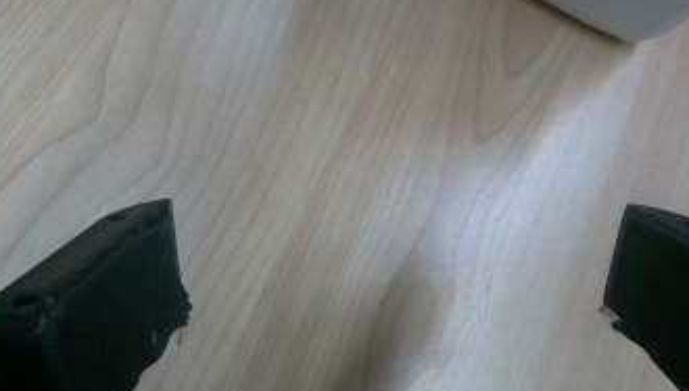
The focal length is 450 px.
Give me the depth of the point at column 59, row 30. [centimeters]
14.9 cm
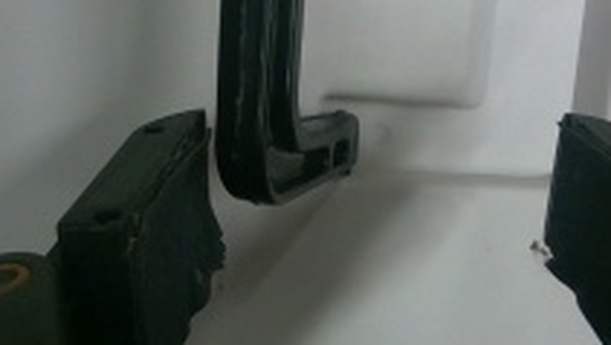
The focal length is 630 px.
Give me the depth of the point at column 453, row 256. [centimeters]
13.6 cm
